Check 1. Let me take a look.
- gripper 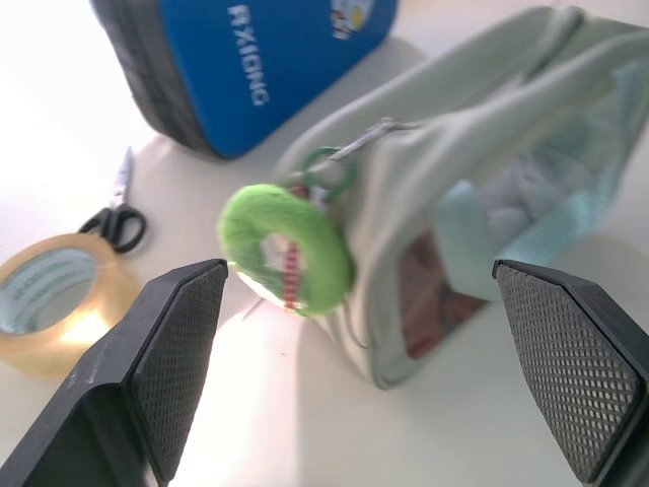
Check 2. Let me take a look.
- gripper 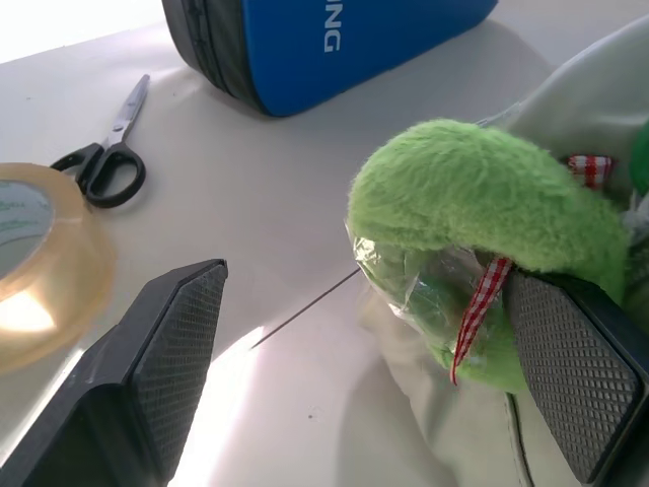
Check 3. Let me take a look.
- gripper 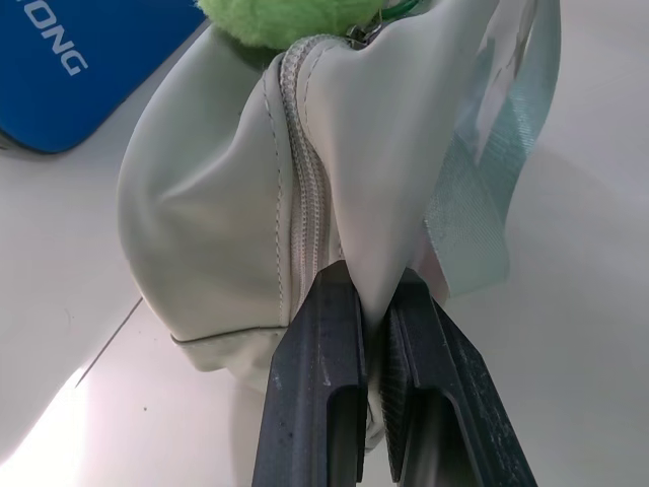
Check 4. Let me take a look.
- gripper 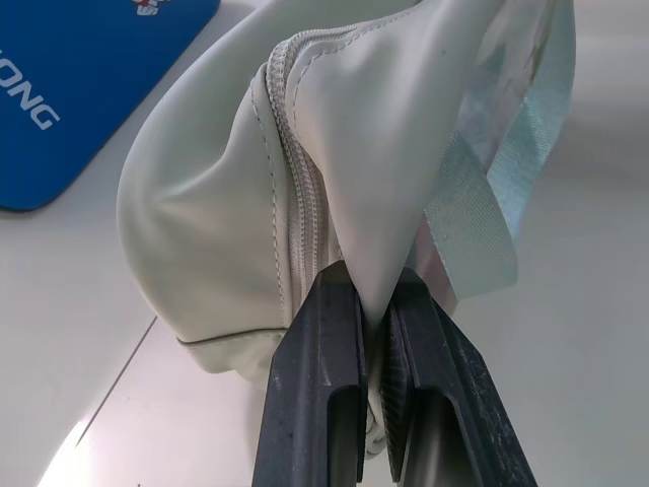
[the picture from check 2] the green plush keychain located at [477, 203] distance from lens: 0.073 m.
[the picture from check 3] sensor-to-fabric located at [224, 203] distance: 0.096 m.
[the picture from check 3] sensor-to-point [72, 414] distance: 0.204 m.
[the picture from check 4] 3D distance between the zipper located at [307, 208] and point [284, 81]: 0.029 m.
